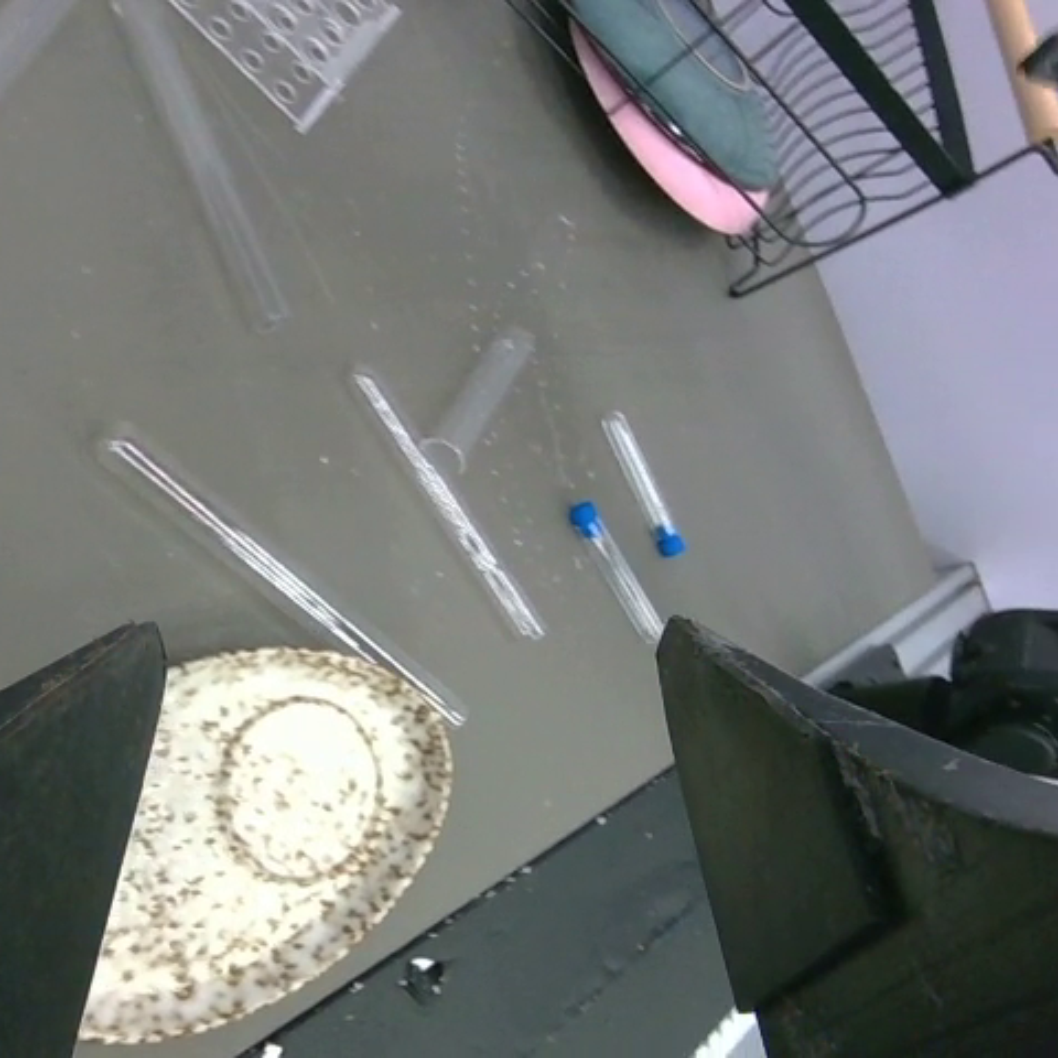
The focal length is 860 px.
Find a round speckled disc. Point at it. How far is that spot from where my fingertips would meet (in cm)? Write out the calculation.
Where the fingertips would meet: pixel (407, 641), depth ≈ 14.9 cm
Round speckled disc: pixel (294, 799), depth ≈ 31.1 cm
Ahead = object depth - fingertip depth = 31.1 - 14.9 = 16.2 cm
Right of the fingertips ≈ -4.0 cm
Down from the fingertips ≈ 7.8 cm
Distance = sqrt(ahead^2 + right^2 + down^2) = sqrt(16.2^2 + (-4.0)^2 + 7.8^2) = 18.4 cm
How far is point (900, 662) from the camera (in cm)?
62.5
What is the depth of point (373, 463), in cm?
38.1
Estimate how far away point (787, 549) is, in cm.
57.5
